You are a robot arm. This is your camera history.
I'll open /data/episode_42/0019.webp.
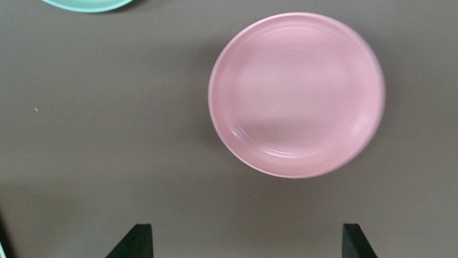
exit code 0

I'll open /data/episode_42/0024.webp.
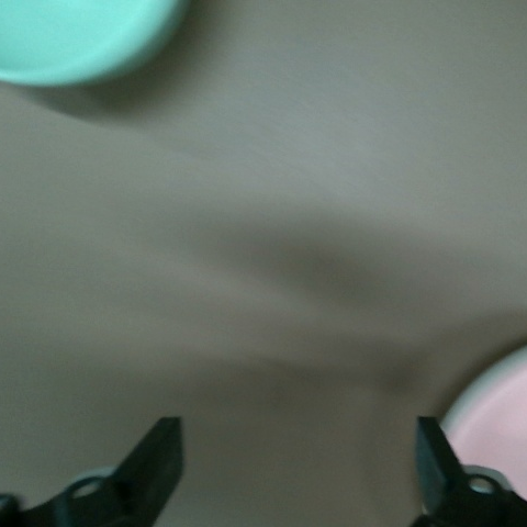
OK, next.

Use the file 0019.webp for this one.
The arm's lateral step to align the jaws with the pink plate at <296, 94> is 1.7 inches to the right.
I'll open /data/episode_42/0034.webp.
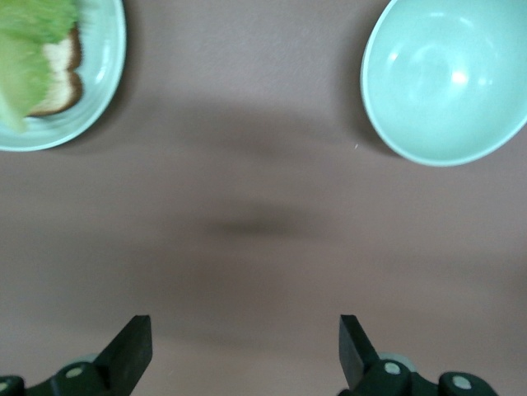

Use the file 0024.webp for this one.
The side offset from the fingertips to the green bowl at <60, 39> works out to 4.8 inches to the left.
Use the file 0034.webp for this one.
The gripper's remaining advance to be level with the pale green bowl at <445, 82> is 4.5 inches.
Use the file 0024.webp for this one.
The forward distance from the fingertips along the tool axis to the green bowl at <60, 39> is 2.4 inches.
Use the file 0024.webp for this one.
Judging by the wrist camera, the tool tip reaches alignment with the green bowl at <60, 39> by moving up.
